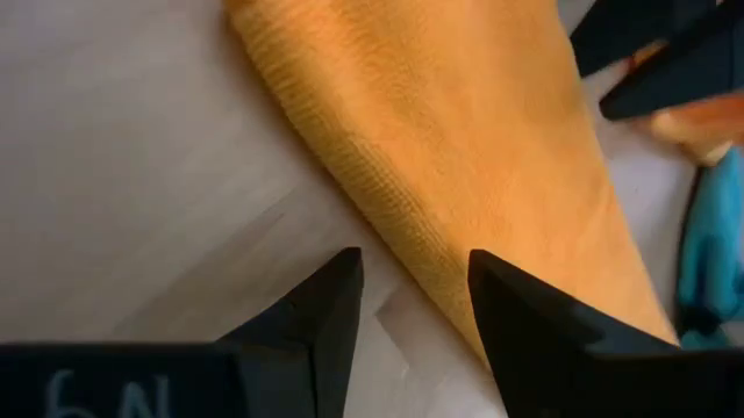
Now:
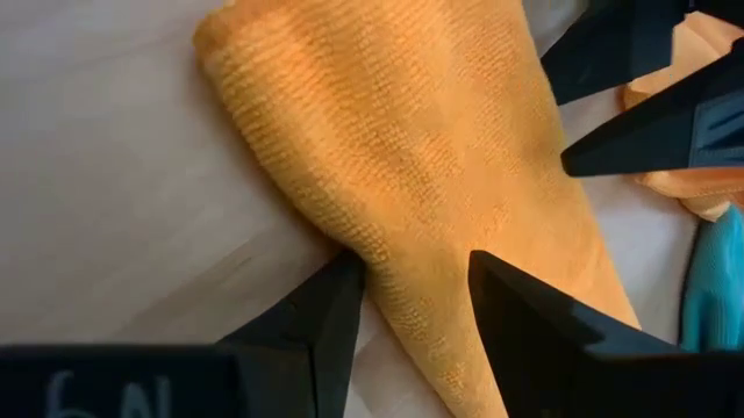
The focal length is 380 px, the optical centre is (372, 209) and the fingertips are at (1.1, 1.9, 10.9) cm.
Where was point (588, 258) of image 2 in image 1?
[599, 203]
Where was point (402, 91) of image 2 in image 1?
[424, 45]
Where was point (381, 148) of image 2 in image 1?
[404, 103]
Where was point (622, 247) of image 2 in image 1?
[627, 194]
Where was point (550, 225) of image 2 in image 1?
[562, 175]
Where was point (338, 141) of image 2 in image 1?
[365, 96]
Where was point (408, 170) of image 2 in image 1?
[428, 124]
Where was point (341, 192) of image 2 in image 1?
[369, 146]
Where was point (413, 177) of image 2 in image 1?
[432, 130]
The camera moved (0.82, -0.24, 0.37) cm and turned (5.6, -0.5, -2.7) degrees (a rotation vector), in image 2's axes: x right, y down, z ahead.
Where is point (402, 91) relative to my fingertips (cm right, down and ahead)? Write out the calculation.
In image 1: (424, 45)
Lens distortion: small
Corrected for the turn = (424, 45) rotated by (-5.6, 0.5, 2.7) degrees = (432, 90)
Parallax in x = 432 - 402 = 30 px
Pixels from centre = 432 - 372 = 60 px
Depth = (focal length * move right - pixels from centre * move ahead) / parallax = (380 * 0.82 - 60 * 0.37) / 30 = (311.6 - 22.2) / 30 = 289.4 / 30 = 9.6 cm
Right of the camera = (x - centre x) * depth / focal length = (402 - 372) * 9.6 / 380 = 0.8 cm
Down from the camera = (y - centre y) * depth / focal length = (91 - 209) * 9.6 / 380 = -3.0 cm
From the fingertips = (right, down, depth) - fingertips = (0.8, -3.0, 9.6) - (1.1, 1.9, 10.9) = (-0.3, -4.9, -1.3) cm
Between the fingers? no
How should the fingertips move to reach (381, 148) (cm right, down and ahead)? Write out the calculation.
In image 1: (404, 103)
Lens distortion: small
Corrected for the turn = (404, 103) rotated by (-5.6, 0.5, 2.7) degrees = (411, 144)
Parallax in x = 411 - 381 = 30 px
Pixels from centre = 411 - 372 = 39 px
Depth = (focal length * move right - pixels from centre * move ahead) / parallax = (380 * 0.82 - 39 * 0.37) / 30 = (311.6 - 14.43) / 30 = 297.17 / 30 = 9.9 cm
Right of the camera = (x - centre x) * depth / focal length = (381 - 372) * 9.9 / 380 = 0.2 cm
Down from the camera = (y - centre y) * depth / focal length = (148 - 209) * 9.9 / 380 = -1.6 cm
From the fingertips = (right, down, depth) - fingertips = (0.2, -1.6, 9.9) - (1.1, 1.9, 10.9) = (-0.9, -3.5, -1.0) cm
Between the fingers? no
